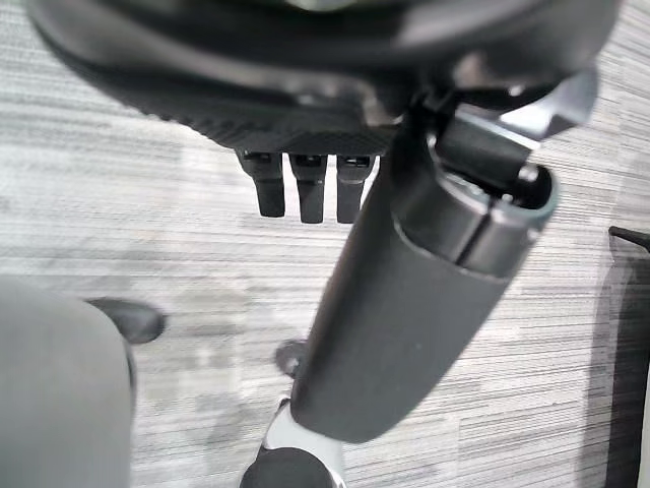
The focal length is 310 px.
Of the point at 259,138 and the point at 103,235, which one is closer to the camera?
the point at 259,138

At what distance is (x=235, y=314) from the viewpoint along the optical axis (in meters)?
0.536

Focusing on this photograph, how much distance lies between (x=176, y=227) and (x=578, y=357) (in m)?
0.955

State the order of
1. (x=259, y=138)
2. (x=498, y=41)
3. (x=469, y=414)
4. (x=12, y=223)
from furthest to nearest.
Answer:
(x=469, y=414), (x=12, y=223), (x=259, y=138), (x=498, y=41)

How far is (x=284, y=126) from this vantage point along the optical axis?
2.46 inches

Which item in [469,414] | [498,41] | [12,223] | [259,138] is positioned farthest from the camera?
[469,414]

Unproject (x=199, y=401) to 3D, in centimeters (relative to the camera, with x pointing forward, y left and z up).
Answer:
(52.8, 24.0, -24.8)

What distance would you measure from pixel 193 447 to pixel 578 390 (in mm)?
896

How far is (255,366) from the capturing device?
1.803ft

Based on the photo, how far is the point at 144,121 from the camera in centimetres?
48.1

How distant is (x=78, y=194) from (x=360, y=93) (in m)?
0.578

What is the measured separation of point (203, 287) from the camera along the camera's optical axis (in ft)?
1.699

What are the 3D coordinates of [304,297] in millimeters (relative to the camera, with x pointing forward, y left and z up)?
(567, 66, -77)

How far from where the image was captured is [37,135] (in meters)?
0.446

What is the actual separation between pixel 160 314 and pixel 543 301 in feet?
2.628

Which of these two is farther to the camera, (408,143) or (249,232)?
(249,232)

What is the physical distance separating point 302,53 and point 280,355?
0.568 m

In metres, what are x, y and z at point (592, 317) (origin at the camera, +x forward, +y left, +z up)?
(0.776, -0.637, -0.156)

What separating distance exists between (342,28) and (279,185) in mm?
131

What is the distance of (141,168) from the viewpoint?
0.483 m

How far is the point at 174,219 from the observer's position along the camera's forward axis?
0.499 metres

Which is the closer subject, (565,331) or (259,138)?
(259,138)

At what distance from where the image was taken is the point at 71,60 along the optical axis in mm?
46
